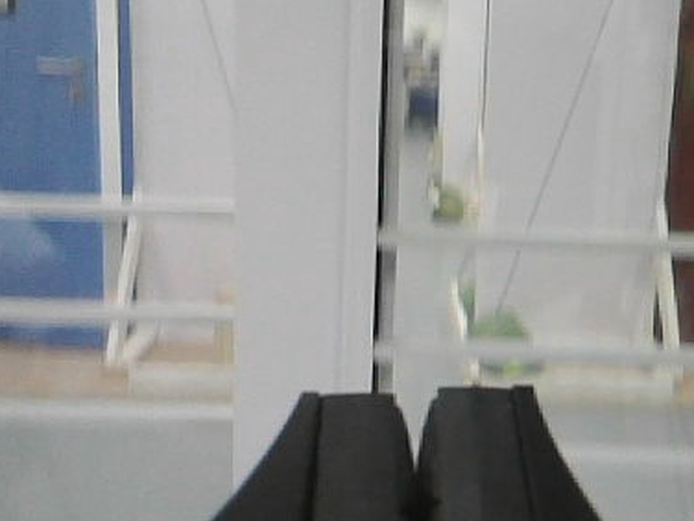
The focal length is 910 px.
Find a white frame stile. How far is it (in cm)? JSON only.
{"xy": [307, 132], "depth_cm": 46.4}
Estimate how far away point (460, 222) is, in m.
0.508
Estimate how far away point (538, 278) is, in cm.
53.1
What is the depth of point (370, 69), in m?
0.467
